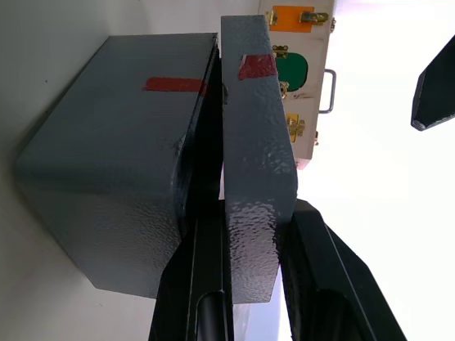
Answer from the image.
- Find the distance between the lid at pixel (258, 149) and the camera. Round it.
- 7 cm
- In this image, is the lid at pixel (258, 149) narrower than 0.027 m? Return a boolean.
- True
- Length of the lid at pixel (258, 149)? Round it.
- 10 cm
